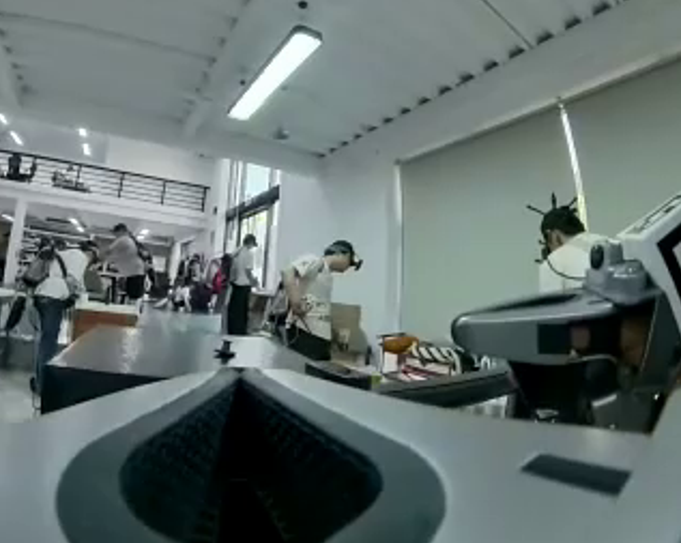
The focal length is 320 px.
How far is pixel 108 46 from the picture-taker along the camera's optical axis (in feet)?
5.256

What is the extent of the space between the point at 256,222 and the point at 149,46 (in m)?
2.830

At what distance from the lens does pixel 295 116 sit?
9.771 ft

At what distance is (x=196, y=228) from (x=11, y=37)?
315.9 centimetres

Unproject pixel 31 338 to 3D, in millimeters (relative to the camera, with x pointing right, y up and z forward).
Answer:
(-2755, -776, 2132)

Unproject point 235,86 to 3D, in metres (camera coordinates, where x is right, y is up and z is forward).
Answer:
(-0.821, 1.569, 2.360)

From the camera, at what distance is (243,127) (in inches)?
123.02

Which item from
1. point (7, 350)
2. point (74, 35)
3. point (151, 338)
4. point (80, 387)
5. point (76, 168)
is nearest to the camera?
point (80, 387)

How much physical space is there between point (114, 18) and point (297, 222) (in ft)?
10.915

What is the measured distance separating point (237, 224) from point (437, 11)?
339.0 cm

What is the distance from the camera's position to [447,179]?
2.943 meters

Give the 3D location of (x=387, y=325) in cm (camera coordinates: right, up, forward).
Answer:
(47.0, -52.9, 335.6)

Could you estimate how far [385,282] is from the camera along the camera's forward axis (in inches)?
133.05

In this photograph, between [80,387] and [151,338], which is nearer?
[80,387]

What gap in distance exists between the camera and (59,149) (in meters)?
2.962

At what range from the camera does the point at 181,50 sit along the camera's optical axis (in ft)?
6.006

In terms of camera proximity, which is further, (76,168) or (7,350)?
(76,168)

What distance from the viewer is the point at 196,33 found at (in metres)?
1.683

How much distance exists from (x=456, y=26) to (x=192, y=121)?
2.400 meters

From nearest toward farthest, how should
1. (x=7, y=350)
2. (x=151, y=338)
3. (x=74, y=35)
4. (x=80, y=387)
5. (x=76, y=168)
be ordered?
(x=80, y=387)
(x=151, y=338)
(x=74, y=35)
(x=7, y=350)
(x=76, y=168)

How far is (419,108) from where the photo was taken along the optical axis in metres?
2.890

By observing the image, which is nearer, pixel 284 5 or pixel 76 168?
pixel 284 5

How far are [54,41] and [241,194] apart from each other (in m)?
2.991
